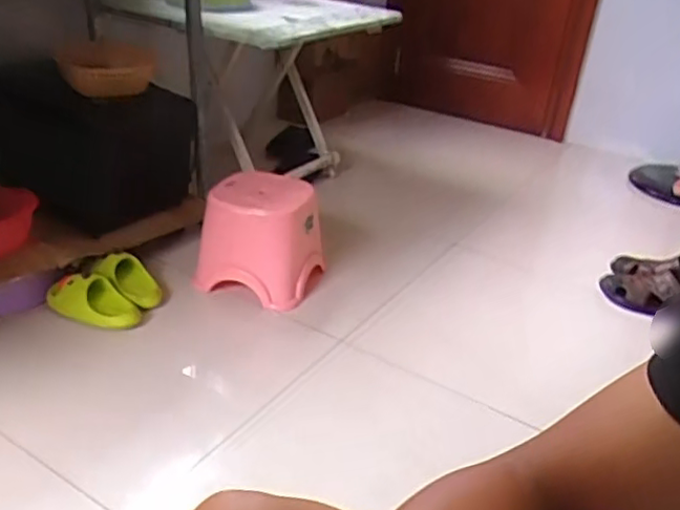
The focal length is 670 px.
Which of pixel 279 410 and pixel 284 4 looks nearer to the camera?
pixel 279 410

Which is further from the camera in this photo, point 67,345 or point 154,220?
point 154,220

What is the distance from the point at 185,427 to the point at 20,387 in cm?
37.4

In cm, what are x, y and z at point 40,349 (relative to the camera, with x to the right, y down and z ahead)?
(-58.8, 18.6, 129.3)

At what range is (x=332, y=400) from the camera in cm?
128.9

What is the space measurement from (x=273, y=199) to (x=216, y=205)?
12.5 cm

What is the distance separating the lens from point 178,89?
1.60m

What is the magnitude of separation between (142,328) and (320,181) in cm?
89.4

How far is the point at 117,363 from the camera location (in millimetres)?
1377

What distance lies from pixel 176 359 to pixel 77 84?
64.4 cm

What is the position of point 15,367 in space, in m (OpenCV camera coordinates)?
(-0.615, 0.214, 1.245)

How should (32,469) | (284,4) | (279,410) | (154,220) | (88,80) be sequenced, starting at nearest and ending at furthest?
(32,469) < (279,410) < (88,80) < (154,220) < (284,4)

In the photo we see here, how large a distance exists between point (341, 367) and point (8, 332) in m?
0.65

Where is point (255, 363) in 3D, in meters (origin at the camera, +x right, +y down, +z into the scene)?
(-0.195, 0.251, 1.534)

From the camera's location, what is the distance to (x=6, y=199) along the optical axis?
1.37 metres

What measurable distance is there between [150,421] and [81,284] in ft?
1.05

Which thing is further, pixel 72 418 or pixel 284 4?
pixel 284 4

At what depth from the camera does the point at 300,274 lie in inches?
62.96

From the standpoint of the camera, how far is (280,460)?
48.72 inches

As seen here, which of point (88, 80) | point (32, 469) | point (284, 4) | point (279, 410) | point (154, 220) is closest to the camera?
point (32, 469)

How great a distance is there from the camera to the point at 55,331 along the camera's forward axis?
1344mm

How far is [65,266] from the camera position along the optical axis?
4.622 feet

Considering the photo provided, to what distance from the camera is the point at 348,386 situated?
1302 mm
